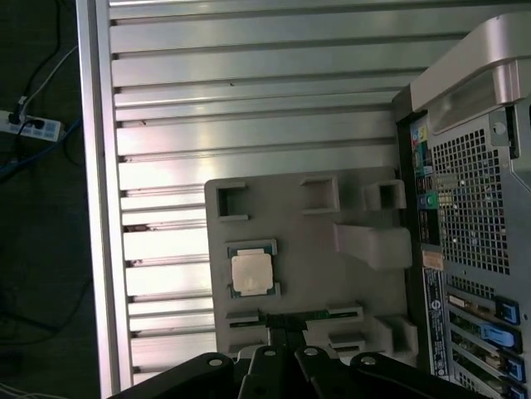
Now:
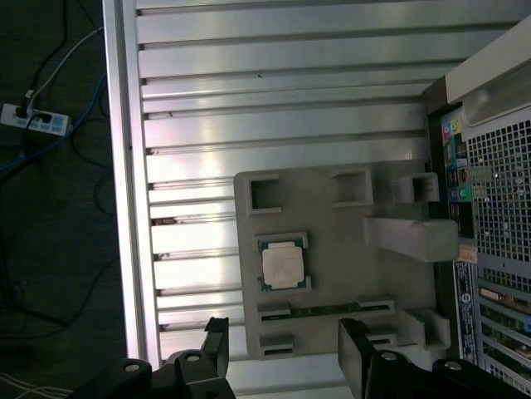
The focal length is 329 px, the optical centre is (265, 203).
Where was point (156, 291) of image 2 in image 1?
[128, 298]
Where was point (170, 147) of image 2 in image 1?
[143, 155]
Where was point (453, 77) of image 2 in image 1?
[417, 86]
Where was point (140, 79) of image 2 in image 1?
[113, 88]
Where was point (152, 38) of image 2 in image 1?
[126, 48]
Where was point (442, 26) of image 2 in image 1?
[413, 35]
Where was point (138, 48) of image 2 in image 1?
[112, 58]
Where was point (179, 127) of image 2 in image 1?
[152, 135]
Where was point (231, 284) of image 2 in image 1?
[202, 291]
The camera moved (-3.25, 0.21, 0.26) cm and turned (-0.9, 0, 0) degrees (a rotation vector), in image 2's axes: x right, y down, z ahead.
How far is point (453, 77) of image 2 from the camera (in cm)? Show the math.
Match in image 1: (417, 86)
Lens distortion: small
With the camera's turn undone = (417, 86) rotated by (0.9, 0, 0) degrees = (418, 80)
Disparity in x = 418 - 453 = -35 px
Pixels from centre = 418 - 265 = 153 px
Depth = (focal length * move right - pixels from centre * move ahead) / disparity = (329 * (-3.25) - 153 * 0.26) / (-35) = (-1069.25 - 39.78) / (-35) = -1109.03 / (-35) = 31.7 cm
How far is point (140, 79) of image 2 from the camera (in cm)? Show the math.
Match in image 1: (113, 88)
Lens distortion: small
With the camera's turn undone = (113, 88) rotated by (0.9, 0, 0) degrees = (112, 82)
Disparity in x = 112 - 140 = -28 px
Pixels from centre = 112 - 265 = -153 px
Depth = (focal length * move right - pixels from centre * move ahead) / disparity = (329 * (-3.25) - (-153) * 0.26) / (-28) = (-1069.25 - (-39.78)) / (-28) = -1029.47 / (-28) = 36.8 cm
